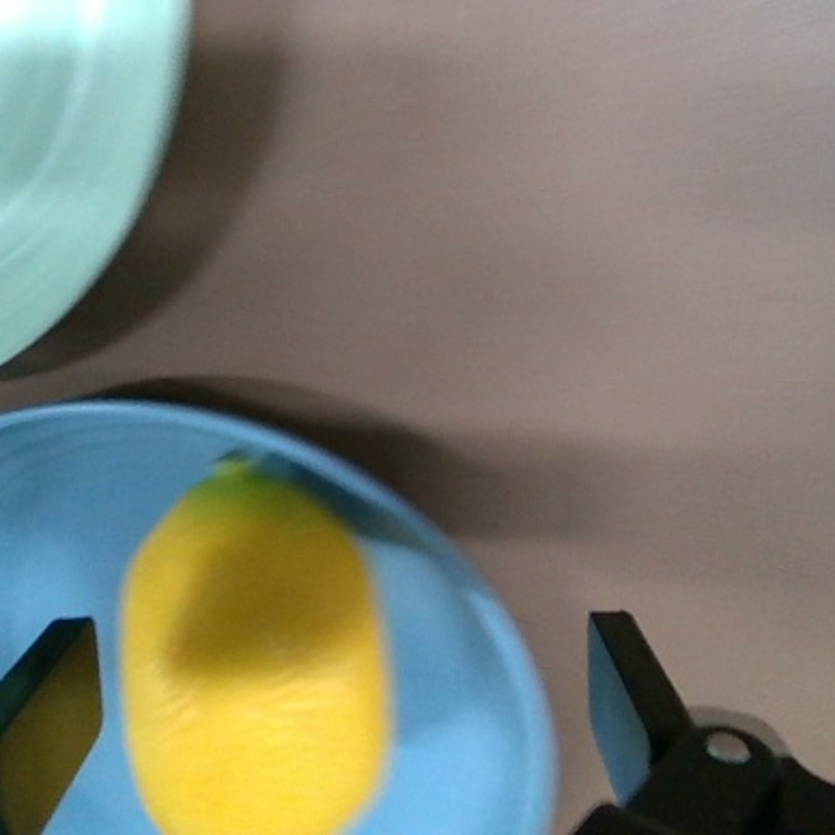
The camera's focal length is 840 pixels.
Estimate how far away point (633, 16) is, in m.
0.175
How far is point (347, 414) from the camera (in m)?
0.210
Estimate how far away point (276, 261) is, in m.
0.201
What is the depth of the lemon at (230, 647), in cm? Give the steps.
Actual span ~ 5.5 cm
Edge pixels: (121, 647), (384, 647)
Span in the image = 384 - 121 = 263 px
Depth = focal length * actual span / span in the image = 840 * 5.5 / 263 = 17.6 cm
